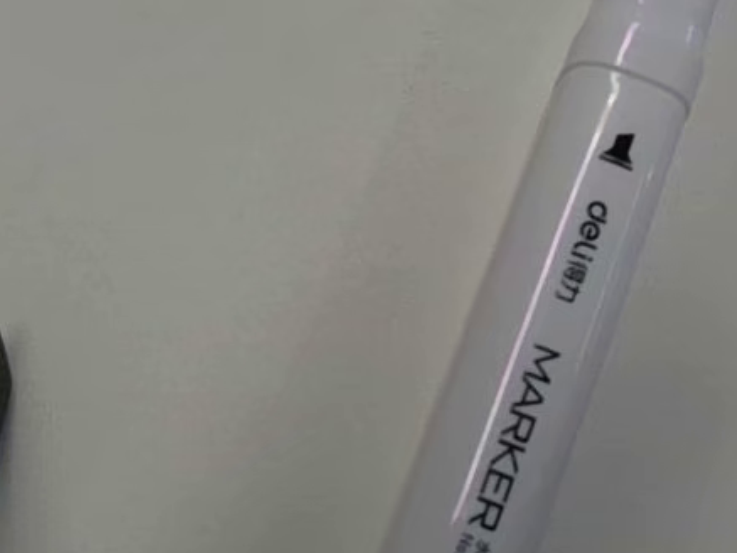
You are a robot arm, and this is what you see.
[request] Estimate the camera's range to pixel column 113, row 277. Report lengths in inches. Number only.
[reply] 5.5
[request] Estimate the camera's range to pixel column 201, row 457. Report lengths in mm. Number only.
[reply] 133
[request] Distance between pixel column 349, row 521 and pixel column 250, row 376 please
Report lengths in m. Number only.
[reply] 0.022
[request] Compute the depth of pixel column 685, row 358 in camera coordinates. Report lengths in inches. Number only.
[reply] 5.5
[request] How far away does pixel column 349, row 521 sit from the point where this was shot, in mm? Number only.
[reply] 132
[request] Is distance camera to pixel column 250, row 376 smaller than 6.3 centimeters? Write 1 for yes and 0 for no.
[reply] 0
